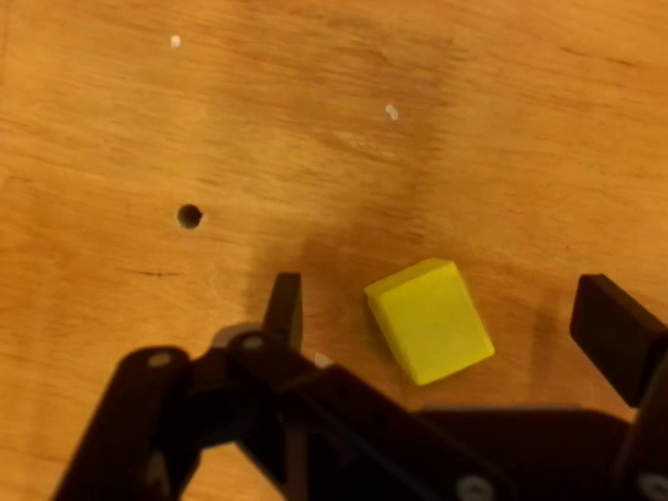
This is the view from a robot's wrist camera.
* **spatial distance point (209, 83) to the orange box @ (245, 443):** not found
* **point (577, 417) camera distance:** 9.2 cm
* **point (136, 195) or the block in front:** the block
